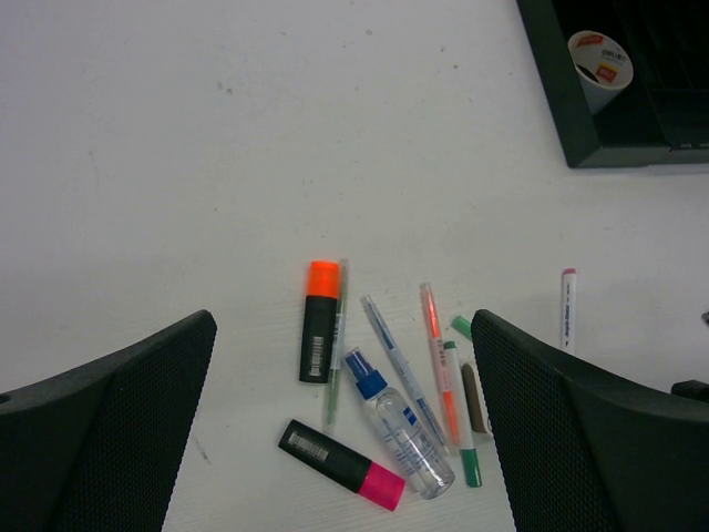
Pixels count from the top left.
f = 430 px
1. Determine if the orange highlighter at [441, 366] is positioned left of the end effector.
No.
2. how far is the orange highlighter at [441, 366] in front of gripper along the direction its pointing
Roughly 0.109m ahead of the tips.
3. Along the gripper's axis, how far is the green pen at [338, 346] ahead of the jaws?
0.117m or so.
